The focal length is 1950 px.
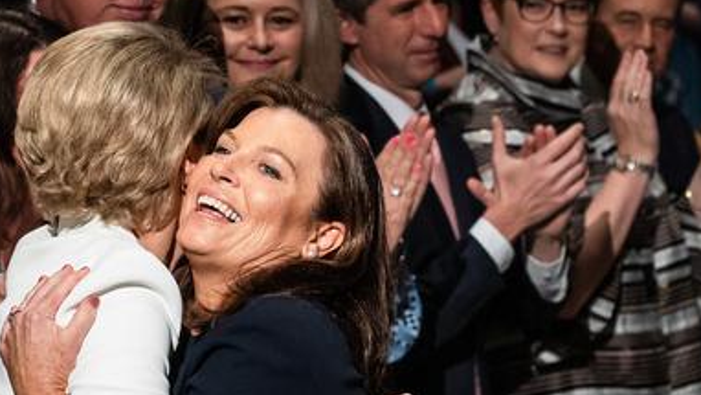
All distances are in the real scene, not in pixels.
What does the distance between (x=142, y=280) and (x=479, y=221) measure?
1.80 m

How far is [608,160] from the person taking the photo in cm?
489

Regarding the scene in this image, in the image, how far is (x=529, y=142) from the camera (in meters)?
4.37

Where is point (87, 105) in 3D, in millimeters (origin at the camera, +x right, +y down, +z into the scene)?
(-372, -129, 2758)

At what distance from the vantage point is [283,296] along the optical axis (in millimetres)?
2647

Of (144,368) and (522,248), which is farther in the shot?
(522,248)

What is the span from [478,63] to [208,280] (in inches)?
84.1

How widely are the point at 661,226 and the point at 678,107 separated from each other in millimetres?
1155

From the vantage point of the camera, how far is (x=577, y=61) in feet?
16.2

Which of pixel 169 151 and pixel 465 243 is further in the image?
pixel 465 243

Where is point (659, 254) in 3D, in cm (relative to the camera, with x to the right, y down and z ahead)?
(76, 14, 479)

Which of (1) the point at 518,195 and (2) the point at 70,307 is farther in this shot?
(1) the point at 518,195

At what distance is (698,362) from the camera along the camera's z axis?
189 inches

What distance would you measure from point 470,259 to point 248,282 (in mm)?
1554

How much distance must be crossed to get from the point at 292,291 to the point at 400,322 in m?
1.29

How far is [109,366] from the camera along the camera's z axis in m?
2.47

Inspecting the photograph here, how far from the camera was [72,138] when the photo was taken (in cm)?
276

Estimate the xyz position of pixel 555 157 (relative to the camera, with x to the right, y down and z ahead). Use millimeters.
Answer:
(452, -89, 4310)

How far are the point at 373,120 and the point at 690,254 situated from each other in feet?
3.28

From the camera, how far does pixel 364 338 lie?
108 inches

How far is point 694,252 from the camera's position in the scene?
16.2 feet
